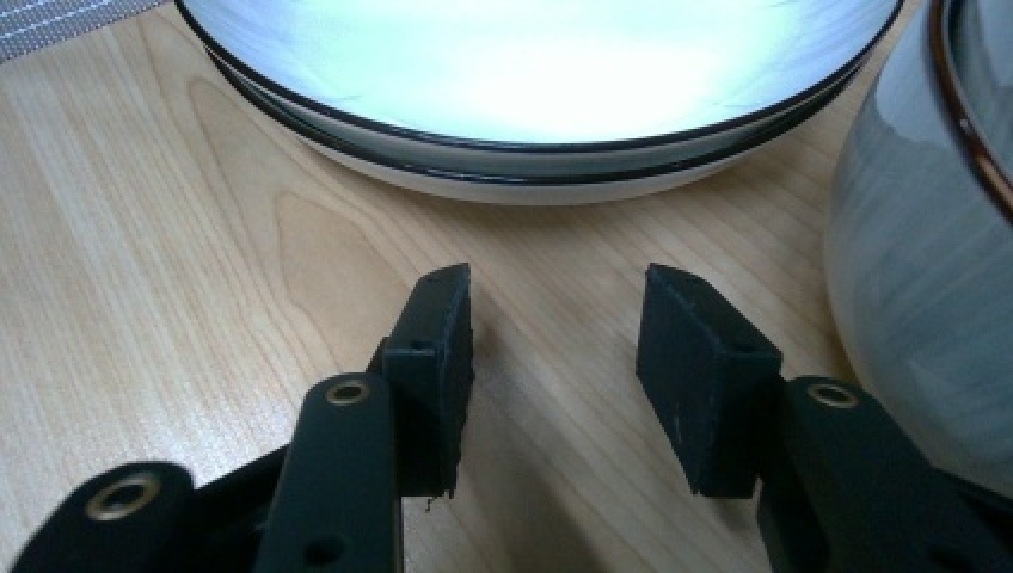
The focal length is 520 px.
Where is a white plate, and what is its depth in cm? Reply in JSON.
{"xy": [538, 72], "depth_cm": 14.5}
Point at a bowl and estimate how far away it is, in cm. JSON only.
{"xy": [918, 261], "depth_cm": 6.1}
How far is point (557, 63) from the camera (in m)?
0.15
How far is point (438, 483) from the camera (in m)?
0.07
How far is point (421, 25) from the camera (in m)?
0.15
